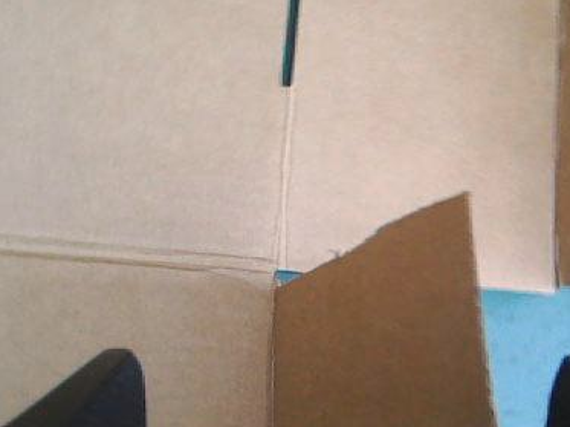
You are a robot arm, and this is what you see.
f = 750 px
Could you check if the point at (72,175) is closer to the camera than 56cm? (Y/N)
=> Y
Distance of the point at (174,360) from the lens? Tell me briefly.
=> Maybe 22.5cm.
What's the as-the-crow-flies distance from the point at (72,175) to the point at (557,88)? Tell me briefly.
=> My estimate is 18.0cm.
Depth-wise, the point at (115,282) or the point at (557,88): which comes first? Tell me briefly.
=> The point at (115,282), it seems.
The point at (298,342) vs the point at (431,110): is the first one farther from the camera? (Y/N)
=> N
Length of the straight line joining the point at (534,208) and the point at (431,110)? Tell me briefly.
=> 5.3cm or so.
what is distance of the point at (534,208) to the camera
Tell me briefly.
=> It's 27.2cm away.
